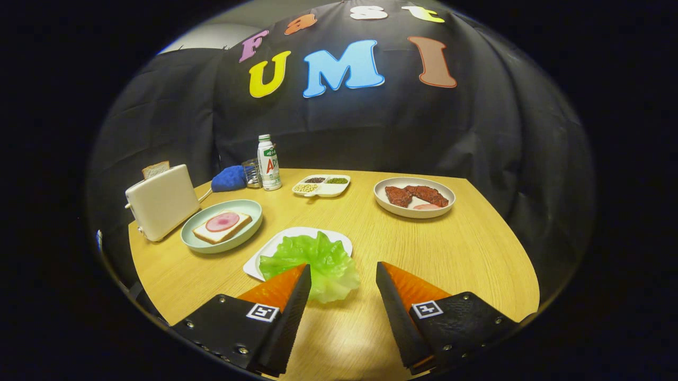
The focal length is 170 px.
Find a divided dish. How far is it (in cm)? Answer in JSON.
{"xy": [322, 186], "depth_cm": 51.3}
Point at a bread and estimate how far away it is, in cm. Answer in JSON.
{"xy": [222, 235], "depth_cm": 26.2}
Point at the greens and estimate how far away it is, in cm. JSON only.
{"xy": [323, 262], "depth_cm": 16.4}
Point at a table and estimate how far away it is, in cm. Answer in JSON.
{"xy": [466, 254], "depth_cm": 21.8}
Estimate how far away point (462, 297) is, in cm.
6.5
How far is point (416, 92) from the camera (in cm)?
48.1
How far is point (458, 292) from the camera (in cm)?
14.9
